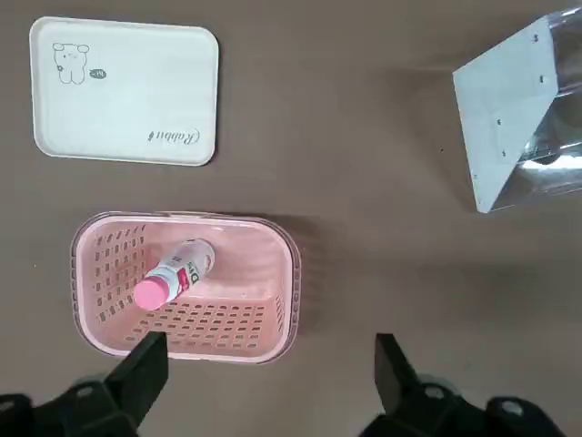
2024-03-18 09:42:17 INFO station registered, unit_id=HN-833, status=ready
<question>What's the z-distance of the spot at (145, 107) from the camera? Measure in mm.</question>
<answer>About 591 mm from the camera.</answer>
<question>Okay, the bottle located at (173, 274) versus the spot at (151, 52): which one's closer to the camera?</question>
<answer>Pretty sure it's the bottle located at (173, 274).</answer>
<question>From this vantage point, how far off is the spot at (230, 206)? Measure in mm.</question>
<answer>Approximately 615 mm.</answer>
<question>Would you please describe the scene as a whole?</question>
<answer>A plain grey-brown surface is seen from above, with a white rounded rectangular item bearing a simple animal drawing at the upper left and a pink perforated basket below it. A small white bottle with a pink cap lies in the basket, while a transparent object with a white panel enters from the upper right. Two black gripper parts are visible along the bottom edge.</answer>
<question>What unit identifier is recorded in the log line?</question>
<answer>The recorded unit identifier is HN-833.</answer>
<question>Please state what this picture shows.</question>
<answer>The picture shows a white tray-like item, a pink basket holding a small bottle with a pink cap, and part of a clear and white object on a grey-brown surface, with black gripper parts at the bottom edge.</answer>
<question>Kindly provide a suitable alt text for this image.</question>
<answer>Overhead view of a pink basket with a small bottle inside, beside a white rectangular item on a plain surface.</answer>
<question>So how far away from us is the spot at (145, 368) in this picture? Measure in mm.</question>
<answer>About 119 mm from the camera.</answer>
